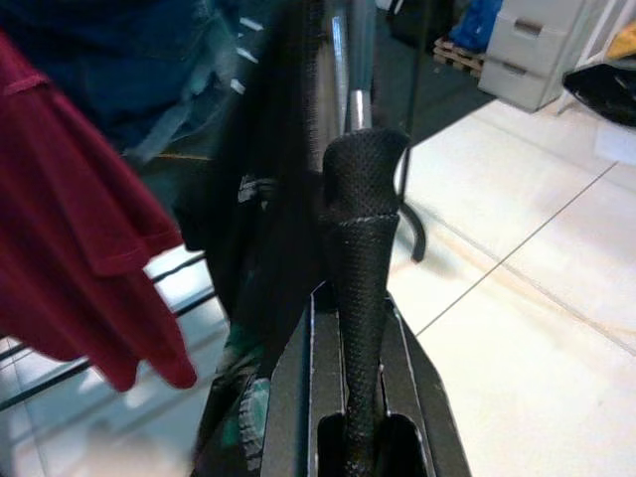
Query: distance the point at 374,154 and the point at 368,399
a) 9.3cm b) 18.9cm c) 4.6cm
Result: c) 4.6cm
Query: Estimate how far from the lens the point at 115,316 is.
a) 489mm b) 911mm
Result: a) 489mm
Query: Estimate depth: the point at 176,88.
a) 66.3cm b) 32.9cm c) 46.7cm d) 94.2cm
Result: c) 46.7cm
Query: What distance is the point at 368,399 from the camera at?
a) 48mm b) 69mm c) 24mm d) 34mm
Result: b) 69mm
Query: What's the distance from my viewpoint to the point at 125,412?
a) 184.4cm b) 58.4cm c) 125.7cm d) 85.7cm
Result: d) 85.7cm
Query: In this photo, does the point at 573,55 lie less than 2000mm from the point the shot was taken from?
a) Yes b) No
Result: a) Yes
